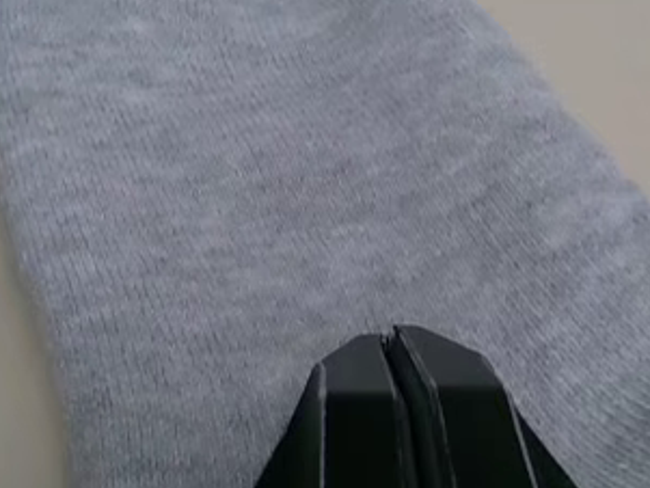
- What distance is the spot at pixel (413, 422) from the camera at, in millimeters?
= 71
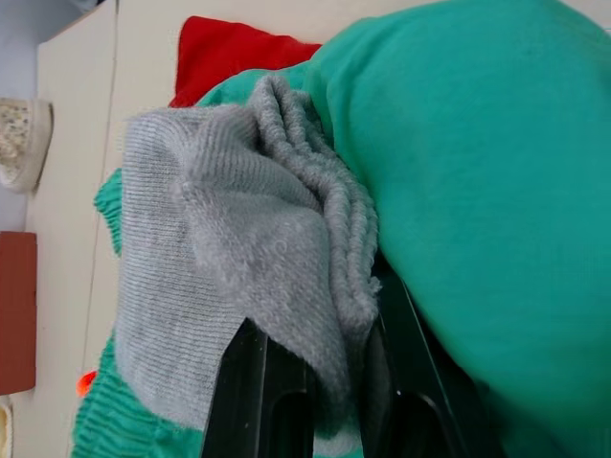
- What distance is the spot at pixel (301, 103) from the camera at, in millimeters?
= 98
